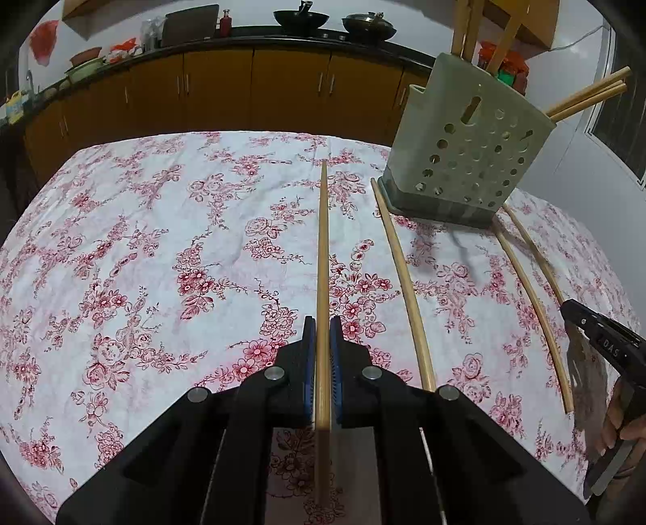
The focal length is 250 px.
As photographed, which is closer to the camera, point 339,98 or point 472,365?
point 472,365

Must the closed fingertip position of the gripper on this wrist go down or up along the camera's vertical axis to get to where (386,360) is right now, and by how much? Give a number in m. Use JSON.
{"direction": "down", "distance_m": 0.019}

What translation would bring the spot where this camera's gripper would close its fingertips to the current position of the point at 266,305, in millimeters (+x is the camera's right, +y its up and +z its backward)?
(-31, 10, -5)

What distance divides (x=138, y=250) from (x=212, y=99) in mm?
1308

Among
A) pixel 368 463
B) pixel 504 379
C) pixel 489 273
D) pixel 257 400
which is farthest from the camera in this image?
pixel 489 273

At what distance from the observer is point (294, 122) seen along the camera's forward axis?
1189mm

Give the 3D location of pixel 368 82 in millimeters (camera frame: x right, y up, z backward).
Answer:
(234, 917, -1020)

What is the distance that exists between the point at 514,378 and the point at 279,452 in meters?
0.159

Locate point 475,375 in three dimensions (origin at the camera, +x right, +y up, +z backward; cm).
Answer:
(9.6, -7.1, -12.3)

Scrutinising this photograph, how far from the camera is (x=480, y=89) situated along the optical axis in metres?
0.113

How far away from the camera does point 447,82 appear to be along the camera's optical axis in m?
0.116

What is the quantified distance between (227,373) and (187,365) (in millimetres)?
22

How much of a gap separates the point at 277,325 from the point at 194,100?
1.423 metres

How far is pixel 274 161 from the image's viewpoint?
0.236 metres

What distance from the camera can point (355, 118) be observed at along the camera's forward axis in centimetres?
118.9

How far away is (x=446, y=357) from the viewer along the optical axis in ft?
0.426

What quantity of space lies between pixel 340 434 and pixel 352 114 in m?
1.390

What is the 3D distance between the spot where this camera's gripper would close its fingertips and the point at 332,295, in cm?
2.3

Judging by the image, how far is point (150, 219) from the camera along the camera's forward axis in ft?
0.529

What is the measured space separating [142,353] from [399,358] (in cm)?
14.2

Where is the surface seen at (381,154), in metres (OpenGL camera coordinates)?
(0.075, 0.137, -0.288)

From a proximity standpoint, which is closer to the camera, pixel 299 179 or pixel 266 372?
pixel 266 372

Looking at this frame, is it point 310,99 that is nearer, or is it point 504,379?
point 504,379

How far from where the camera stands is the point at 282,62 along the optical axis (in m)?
0.915

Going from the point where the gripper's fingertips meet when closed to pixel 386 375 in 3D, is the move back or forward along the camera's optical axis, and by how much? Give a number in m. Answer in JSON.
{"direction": "back", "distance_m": 0.054}

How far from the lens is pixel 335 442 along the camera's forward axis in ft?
0.310

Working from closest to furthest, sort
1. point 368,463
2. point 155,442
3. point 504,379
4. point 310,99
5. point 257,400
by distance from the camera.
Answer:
point 155,442
point 257,400
point 368,463
point 504,379
point 310,99
